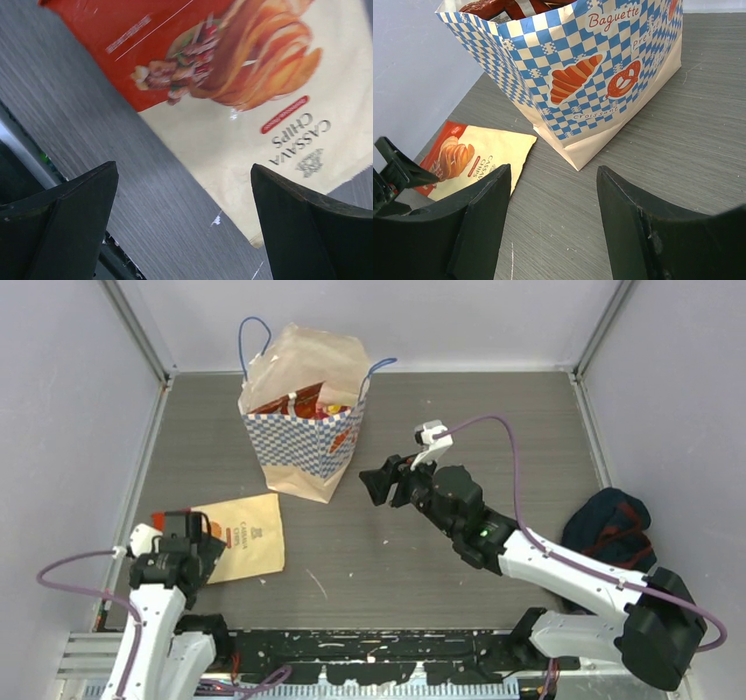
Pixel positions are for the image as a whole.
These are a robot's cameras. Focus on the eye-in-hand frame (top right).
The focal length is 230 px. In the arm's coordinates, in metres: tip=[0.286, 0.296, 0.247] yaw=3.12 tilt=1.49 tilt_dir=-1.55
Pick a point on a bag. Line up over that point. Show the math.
Bag: pixel (577, 111)
Spot straight below the gripper: (619, 240)
Offset right in the image ≈ -0.007 m
Offset up in the image ≈ 0.127 m
Image right, in the arm's axes = (cos(yaw), sin(yaw)) = (cos(3.12), sin(3.12)) = (-1.000, 0.022)
Image up, in the arm's axes = (-sin(yaw), cos(yaw)) = (-0.022, -1.000)
Move = offset right × image right + offset up × image up = -0.007 × (-1.000, 0.022) + 0.127 × (-0.022, -1.000) = (0.004, -0.127) m
New position = tip + move = (0.286, 0.296) + (0.004, -0.127) = (0.290, 0.169) m
Distance to move = √(0.004² + (-0.127)²) = 0.127 m
Lined up to begin with (within 0.02 m)? 0.127 ≥ 0.02, so no
